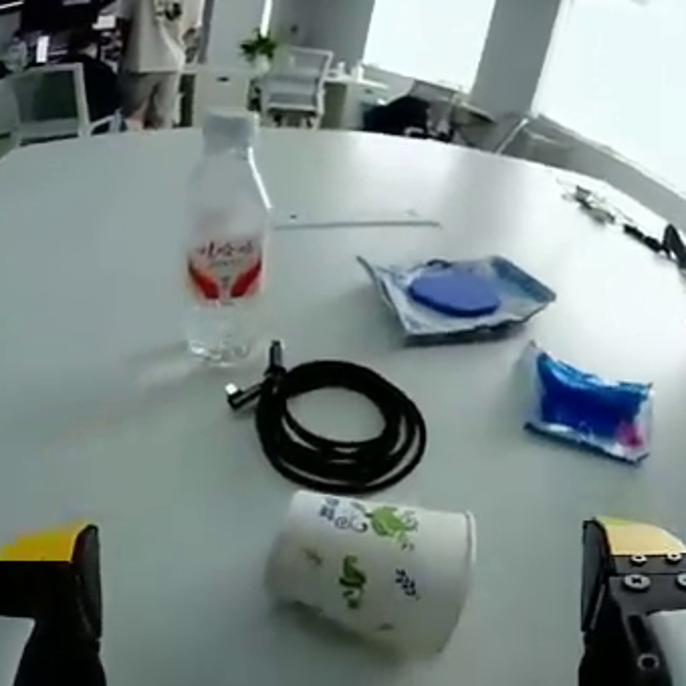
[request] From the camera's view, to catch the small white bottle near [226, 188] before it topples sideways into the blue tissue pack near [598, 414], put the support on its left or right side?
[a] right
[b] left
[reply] a
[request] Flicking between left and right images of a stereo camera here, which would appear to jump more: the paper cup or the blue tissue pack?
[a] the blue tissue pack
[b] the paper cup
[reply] b
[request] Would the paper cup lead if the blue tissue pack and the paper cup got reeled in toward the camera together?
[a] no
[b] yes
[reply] b
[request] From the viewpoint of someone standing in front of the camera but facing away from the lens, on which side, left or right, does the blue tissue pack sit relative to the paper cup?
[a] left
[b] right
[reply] b
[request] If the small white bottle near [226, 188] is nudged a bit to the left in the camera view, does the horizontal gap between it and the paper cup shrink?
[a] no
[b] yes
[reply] a
